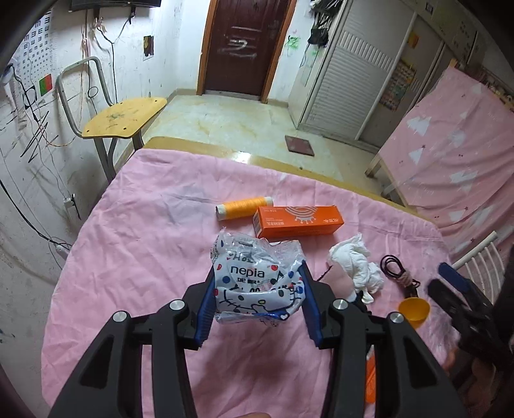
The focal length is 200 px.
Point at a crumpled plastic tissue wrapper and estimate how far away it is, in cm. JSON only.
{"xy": [257, 277], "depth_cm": 10.1}
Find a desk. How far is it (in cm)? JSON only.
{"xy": [135, 225], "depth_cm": 16.5}
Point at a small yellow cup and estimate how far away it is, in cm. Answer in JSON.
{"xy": [413, 311], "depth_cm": 16.1}
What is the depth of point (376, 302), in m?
0.177
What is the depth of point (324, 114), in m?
1.807
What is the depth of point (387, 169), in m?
1.461
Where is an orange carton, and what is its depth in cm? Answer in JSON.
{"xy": [299, 221], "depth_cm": 18.4}
